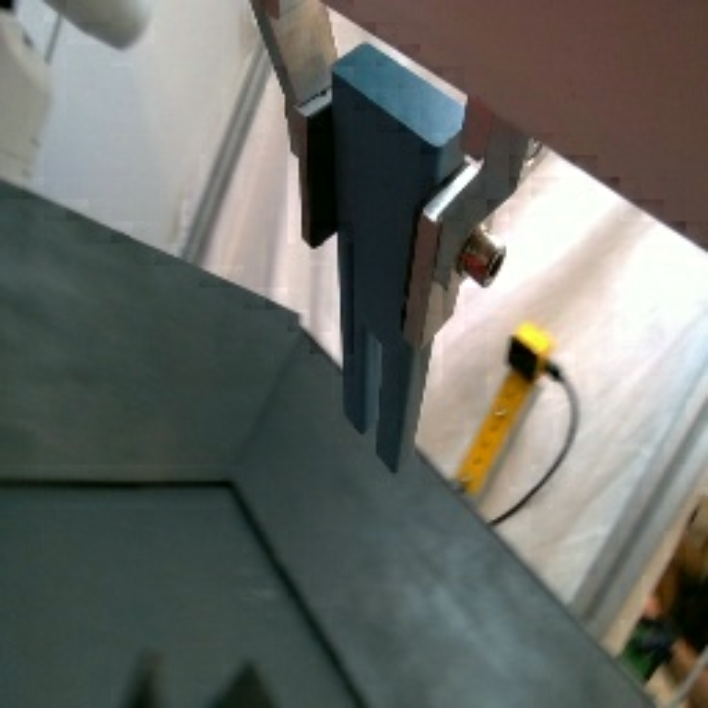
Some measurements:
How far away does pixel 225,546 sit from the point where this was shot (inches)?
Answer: Around 18.7 inches.
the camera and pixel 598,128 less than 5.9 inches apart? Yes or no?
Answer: Yes
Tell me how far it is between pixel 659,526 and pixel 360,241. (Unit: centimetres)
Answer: Approximately 47.6 centimetres.
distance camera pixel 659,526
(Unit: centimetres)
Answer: It's 45.4 centimetres away.
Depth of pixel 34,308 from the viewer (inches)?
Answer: 15.8 inches from the camera.
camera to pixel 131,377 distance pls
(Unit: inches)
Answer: 18.4 inches, roughly.
